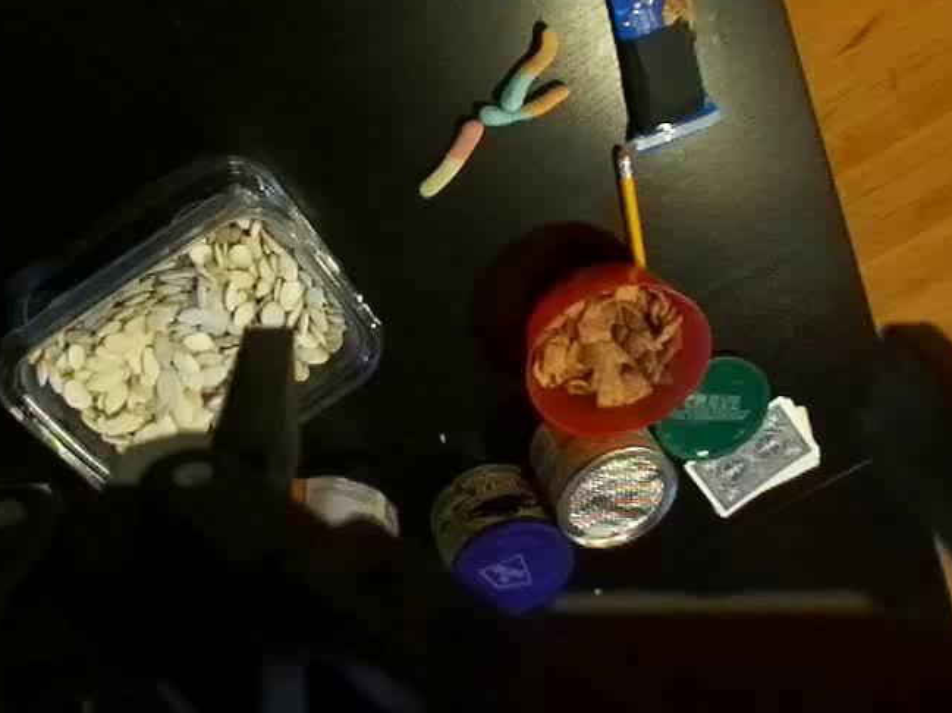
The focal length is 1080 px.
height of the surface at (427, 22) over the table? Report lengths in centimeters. It's 0 centimetres up.
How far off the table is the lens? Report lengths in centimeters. The camera is at 55 centimetres.
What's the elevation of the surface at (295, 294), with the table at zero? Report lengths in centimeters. It's 5 centimetres up.
